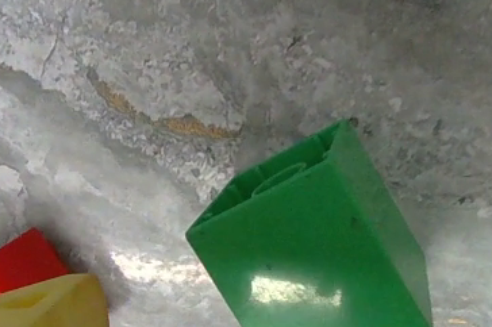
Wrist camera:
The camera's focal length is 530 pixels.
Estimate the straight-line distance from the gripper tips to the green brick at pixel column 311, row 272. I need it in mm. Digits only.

5

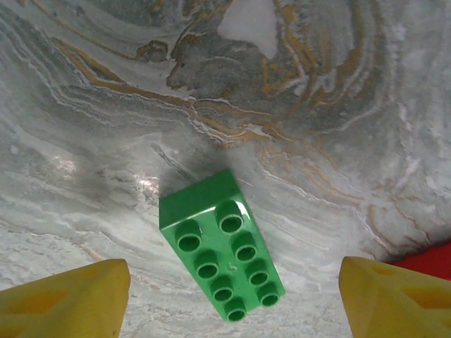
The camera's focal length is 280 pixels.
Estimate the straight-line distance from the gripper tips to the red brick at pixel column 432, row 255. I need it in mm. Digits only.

135

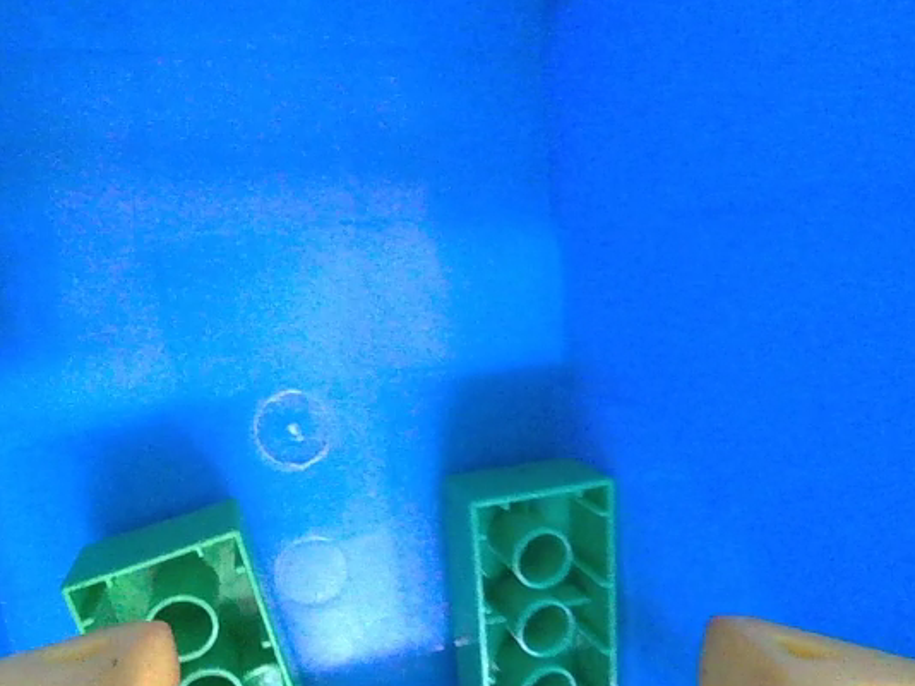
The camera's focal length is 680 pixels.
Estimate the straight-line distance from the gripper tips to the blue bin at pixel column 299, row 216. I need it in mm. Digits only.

91

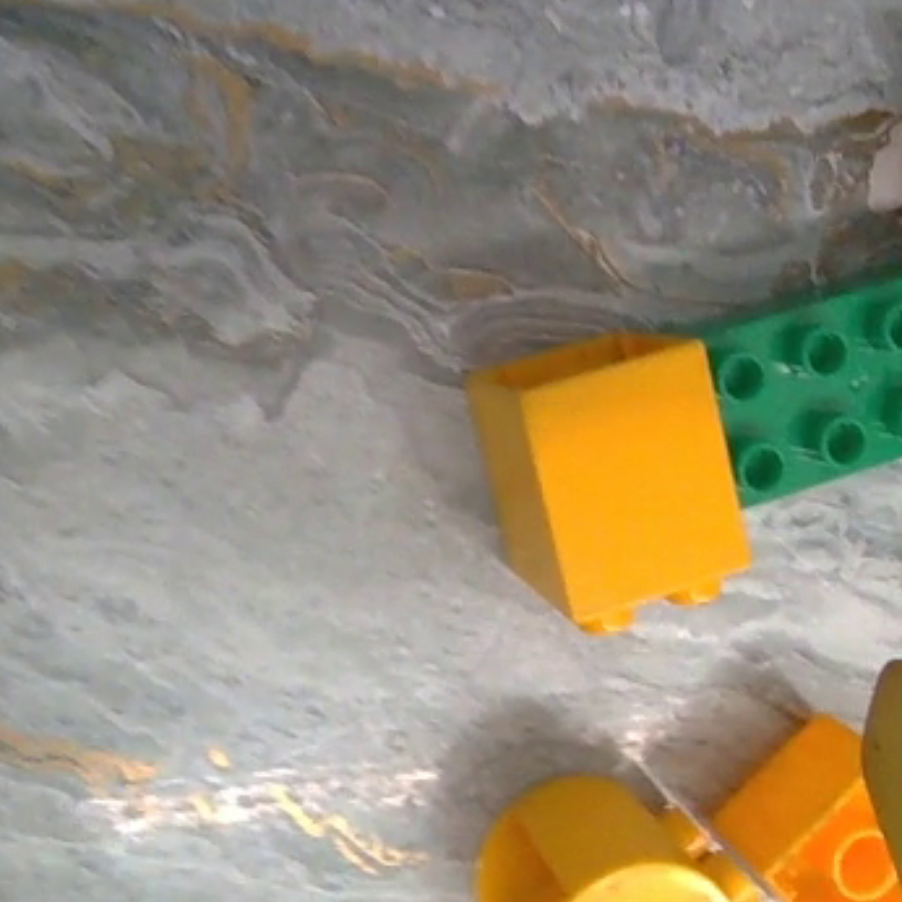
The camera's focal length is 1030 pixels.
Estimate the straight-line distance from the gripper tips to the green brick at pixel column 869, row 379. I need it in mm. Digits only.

129

